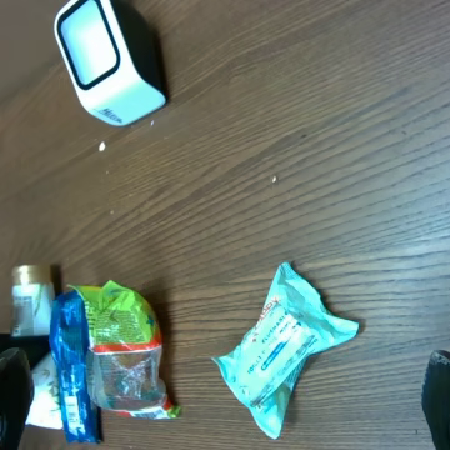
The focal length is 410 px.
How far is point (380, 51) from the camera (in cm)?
33.6
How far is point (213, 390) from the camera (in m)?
0.407
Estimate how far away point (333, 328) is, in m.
0.324
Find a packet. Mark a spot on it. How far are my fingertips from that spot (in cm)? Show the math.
Where the fingertips would meet: at (224, 372), depth ≈ 9.5 cm
Packet: at (124, 355), depth ≈ 41.8 cm
Forward = object depth - fingertip depth = 41.8 - 9.5 = 32.3 cm
Right of the fingertips ≈ -10.4 cm
Down from the fingertips ≈ 10.2 cm
Distance = sqrt(forward^2 + right^2 + down^2) = sqrt(32.3^2 + (-10.4)^2 + 10.2^2) = 35.4 cm
